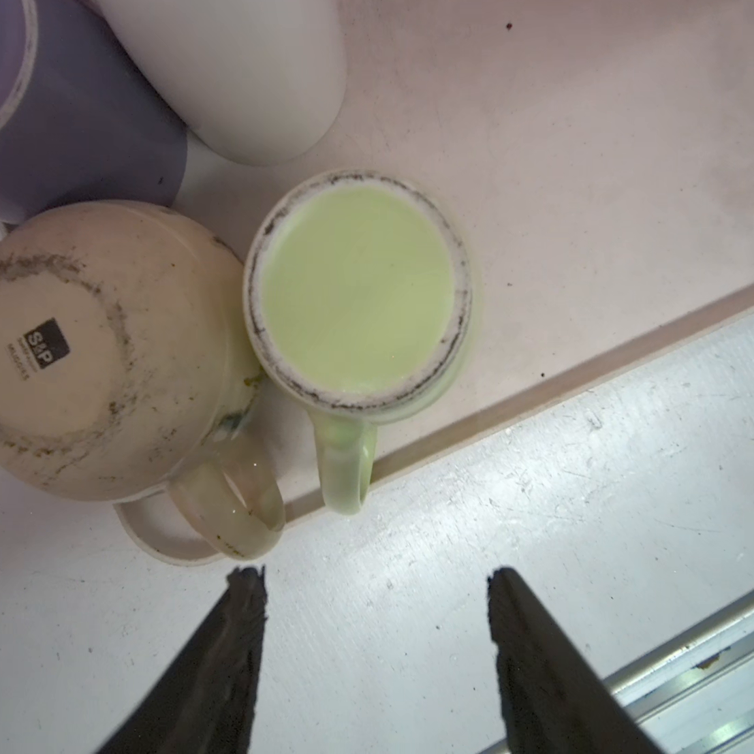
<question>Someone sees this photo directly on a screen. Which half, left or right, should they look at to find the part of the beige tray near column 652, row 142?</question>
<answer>Right</answer>
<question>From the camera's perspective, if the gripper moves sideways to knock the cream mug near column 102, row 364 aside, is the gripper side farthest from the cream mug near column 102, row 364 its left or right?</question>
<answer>Right</answer>
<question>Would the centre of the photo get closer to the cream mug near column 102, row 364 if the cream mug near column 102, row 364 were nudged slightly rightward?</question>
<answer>Yes</answer>
